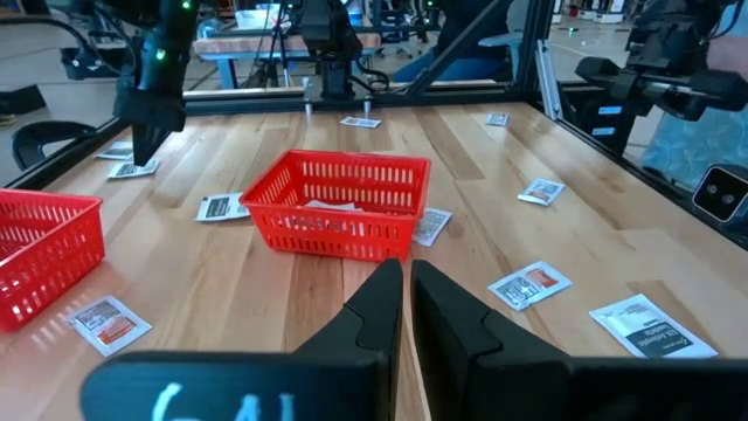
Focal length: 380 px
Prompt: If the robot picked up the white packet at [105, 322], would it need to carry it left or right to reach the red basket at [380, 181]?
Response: right

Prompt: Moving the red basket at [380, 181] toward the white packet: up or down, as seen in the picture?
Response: down

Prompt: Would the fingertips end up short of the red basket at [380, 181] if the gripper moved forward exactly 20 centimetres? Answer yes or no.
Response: yes

